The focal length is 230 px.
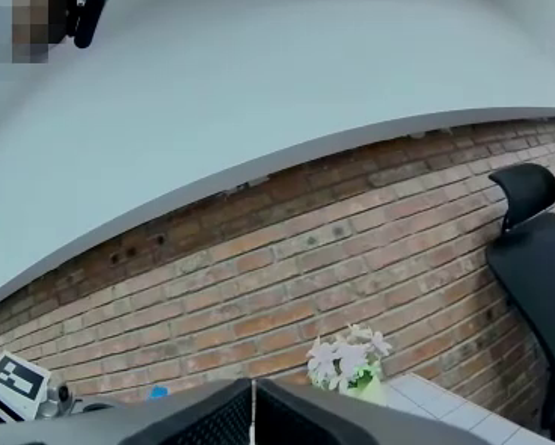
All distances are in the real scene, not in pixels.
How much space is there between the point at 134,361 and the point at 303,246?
0.65 metres

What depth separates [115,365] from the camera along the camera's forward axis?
21.23 inches

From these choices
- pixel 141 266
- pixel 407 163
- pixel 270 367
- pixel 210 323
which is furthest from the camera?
pixel 407 163

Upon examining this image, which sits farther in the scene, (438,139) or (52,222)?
(438,139)

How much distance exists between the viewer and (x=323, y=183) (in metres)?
0.73

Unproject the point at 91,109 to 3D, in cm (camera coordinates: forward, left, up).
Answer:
(71.8, 70.9, 49.0)

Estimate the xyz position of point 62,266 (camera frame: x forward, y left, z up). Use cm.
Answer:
(68.1, 87.0, -13.7)

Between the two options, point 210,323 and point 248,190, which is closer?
point 210,323

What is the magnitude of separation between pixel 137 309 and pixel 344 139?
2.692ft

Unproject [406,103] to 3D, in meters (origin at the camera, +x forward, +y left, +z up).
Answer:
(0.665, -0.403, 0.382)

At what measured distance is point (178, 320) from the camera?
59.2cm

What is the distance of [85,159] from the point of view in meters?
0.64

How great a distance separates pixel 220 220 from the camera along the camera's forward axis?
2.293ft

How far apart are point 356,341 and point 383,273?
0.729 ft

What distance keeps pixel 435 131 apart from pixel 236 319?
97.0cm

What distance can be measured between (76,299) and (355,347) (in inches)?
37.42

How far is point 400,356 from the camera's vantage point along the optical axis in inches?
20.87

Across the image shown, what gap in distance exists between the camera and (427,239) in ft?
2.13

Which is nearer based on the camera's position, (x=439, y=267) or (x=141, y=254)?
(x=439, y=267)

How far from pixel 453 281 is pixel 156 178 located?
92.1 cm

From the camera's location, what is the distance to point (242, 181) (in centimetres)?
67.8

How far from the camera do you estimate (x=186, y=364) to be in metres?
0.54

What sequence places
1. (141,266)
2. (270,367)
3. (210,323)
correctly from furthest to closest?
1. (141,266)
2. (210,323)
3. (270,367)
